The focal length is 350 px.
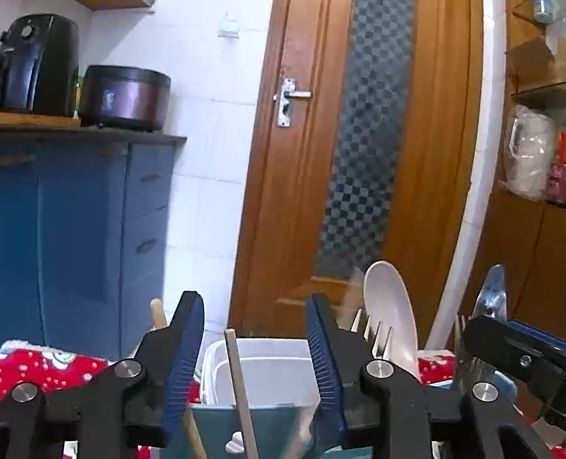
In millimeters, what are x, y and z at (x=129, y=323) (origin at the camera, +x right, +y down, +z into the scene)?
(-519, 328, 1108)

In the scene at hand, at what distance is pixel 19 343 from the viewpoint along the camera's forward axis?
301 mm

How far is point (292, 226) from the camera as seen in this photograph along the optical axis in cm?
133.0

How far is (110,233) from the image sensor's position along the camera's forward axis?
88.8cm

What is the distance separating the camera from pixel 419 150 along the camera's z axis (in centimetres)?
126.1

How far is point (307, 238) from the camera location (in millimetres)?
1341

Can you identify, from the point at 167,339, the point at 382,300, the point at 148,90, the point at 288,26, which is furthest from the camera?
the point at 288,26

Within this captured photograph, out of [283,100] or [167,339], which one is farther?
[283,100]

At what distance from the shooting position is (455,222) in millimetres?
1311

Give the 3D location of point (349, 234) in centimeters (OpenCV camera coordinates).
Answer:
(25.4, 2.2, 134.3)

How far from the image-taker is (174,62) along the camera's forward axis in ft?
4.030

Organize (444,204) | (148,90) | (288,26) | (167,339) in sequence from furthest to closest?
(444,204)
(288,26)
(148,90)
(167,339)

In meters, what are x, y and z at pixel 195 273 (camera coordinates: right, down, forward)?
(-0.357, 0.182, 1.417)

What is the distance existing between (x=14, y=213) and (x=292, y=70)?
103.6 cm

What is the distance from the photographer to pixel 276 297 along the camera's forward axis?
1397 millimetres

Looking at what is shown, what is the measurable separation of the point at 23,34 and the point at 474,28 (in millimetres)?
1566

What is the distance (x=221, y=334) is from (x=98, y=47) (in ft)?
4.412

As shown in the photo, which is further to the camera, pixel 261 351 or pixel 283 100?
pixel 283 100

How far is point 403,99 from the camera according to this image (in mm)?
1225

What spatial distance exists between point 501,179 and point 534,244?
13.06 inches

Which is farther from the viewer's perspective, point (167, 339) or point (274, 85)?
point (274, 85)

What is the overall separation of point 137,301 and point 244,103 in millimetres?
822

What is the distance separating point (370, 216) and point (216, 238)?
60.2 cm
